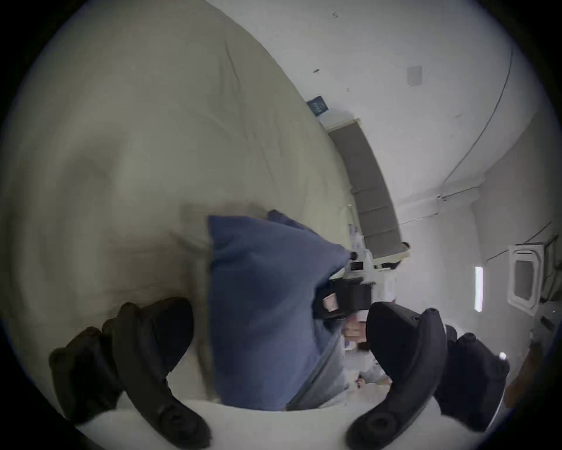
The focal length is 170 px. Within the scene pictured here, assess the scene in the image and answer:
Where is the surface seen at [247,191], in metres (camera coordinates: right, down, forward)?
(-0.037, -0.037, 0.176)

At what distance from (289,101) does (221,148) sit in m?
0.486

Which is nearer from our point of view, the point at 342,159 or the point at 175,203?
the point at 175,203

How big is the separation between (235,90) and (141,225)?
0.791ft

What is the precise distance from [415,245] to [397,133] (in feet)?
11.551

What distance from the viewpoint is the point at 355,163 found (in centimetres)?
112.8

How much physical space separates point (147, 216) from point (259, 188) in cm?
13.5

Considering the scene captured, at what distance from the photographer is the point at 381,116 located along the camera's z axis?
115.5cm

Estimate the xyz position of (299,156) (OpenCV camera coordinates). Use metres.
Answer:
(0.041, -0.164, 0.366)

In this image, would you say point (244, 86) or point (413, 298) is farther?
point (413, 298)

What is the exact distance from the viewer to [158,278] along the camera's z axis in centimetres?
7.9

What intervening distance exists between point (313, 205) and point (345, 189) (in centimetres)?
74.0

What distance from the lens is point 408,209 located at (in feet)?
12.869

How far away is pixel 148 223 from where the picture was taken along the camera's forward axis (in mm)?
81

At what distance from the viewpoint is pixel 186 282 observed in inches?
3.77

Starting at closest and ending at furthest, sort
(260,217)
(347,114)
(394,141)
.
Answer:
(260,217), (347,114), (394,141)

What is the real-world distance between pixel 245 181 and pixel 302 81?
1150 mm

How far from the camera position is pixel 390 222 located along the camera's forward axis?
38.45 inches

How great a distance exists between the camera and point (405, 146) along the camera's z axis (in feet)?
5.193

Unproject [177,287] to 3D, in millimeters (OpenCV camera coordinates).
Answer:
(-67, 40, 89)

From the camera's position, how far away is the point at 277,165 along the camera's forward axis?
253mm

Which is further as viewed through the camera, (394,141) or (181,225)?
(394,141)

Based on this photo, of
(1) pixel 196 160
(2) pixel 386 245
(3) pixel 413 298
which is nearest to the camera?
(1) pixel 196 160
